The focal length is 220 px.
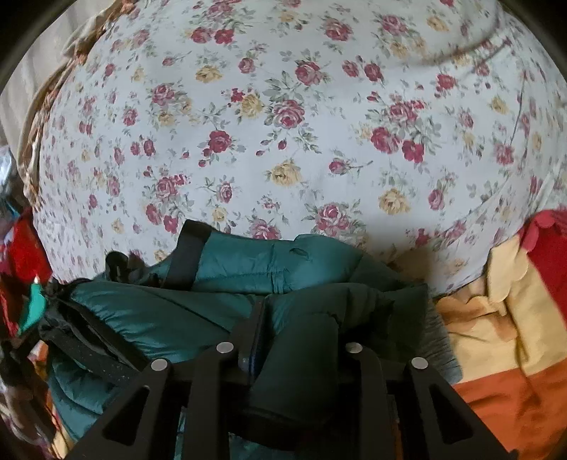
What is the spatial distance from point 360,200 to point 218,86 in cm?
18.4

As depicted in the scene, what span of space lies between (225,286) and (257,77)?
0.659 ft

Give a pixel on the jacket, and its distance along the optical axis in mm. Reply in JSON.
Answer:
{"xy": [226, 269], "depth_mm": 174}

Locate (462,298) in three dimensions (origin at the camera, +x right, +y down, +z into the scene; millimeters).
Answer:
(190, 52, 173)

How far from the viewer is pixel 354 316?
0.100 m

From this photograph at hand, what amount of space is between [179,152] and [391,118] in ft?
0.719

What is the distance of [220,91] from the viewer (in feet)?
0.566

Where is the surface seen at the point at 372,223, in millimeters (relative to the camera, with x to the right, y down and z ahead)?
(76, -23, 179)

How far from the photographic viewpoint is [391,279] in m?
0.137

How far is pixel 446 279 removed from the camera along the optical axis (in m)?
0.184

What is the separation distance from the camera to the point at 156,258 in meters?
0.247

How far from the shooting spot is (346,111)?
0.551 ft

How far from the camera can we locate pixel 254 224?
0.670ft

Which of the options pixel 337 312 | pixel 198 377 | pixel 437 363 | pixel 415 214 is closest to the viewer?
pixel 198 377

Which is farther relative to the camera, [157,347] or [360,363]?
[157,347]

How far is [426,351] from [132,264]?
36.4cm

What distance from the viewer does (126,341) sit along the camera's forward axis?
140mm

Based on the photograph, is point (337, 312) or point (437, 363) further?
point (437, 363)
